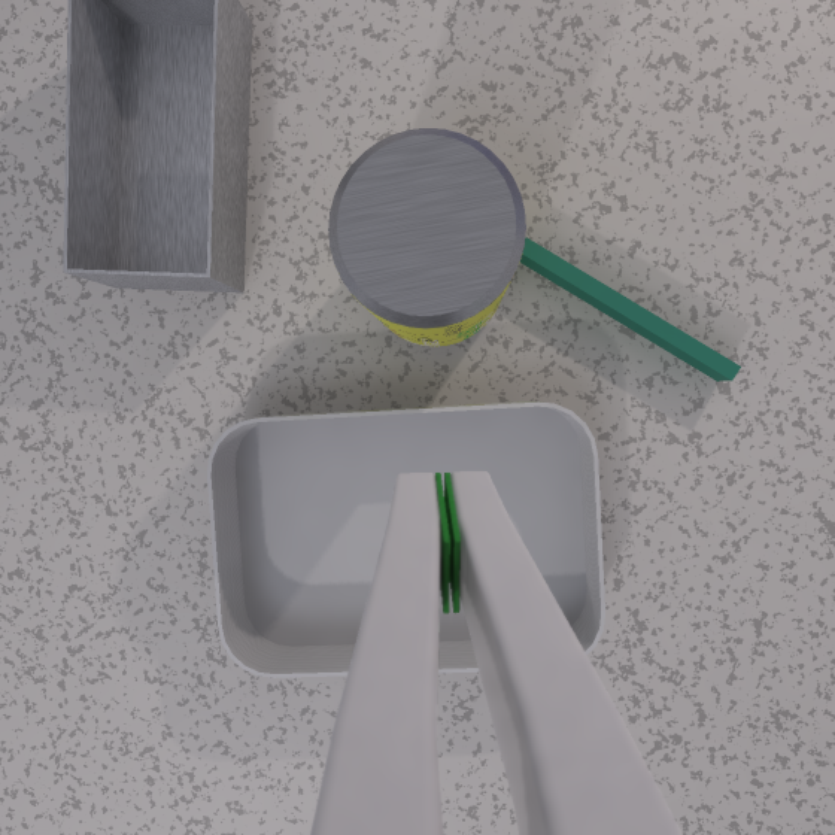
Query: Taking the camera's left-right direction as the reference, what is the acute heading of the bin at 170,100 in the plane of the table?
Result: roughly 87 deg
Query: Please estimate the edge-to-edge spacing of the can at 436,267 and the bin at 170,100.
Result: roughly 6.8 cm
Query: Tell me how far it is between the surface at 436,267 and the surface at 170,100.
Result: roughly 21.5 cm
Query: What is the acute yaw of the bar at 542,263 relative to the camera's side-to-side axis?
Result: roughly 31 deg
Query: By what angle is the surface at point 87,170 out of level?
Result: roughly 90 deg
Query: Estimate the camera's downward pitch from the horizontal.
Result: roughly 86 deg
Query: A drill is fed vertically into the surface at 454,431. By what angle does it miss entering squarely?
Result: roughly 0 deg
